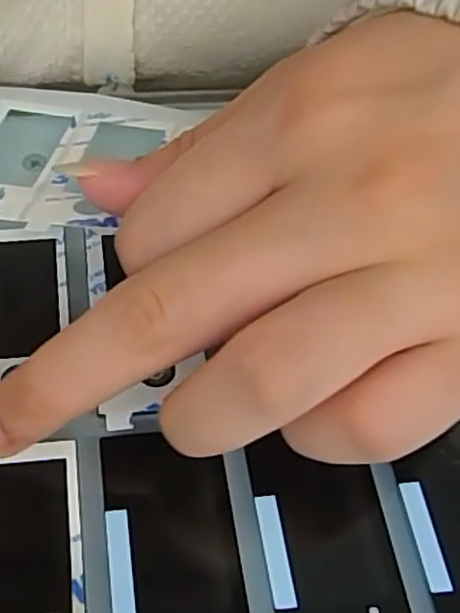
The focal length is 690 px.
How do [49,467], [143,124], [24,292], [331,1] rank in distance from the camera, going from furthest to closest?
[331,1] > [143,124] > [24,292] > [49,467]

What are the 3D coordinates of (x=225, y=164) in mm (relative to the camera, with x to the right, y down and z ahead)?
(-1, -26, 136)

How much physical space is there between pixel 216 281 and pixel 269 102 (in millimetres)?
35

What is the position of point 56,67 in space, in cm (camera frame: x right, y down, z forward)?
(-6.2, -8.3, 24.8)

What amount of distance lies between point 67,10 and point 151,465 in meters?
0.162

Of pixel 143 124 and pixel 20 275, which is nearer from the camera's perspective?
pixel 20 275

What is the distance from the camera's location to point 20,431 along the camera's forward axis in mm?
138

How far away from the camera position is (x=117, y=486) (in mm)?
147

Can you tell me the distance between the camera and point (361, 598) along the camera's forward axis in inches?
5.49

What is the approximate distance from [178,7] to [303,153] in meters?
0.132

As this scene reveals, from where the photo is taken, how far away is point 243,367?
10.9 centimetres

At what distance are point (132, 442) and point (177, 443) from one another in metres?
0.029

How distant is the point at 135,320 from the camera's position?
0.409 feet

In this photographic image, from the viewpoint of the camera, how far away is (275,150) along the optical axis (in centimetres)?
13.1

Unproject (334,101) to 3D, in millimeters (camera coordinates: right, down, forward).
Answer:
(18, -35, 128)

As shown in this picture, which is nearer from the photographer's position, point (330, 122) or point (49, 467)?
point (330, 122)

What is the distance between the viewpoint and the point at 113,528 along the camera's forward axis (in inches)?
5.55

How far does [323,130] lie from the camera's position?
12.7 centimetres

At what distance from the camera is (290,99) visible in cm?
13.0

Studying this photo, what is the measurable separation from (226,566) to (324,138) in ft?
0.280

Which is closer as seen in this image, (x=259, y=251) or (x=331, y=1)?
(x=259, y=251)

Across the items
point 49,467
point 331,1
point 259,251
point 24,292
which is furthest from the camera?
point 331,1

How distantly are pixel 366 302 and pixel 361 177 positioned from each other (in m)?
0.022
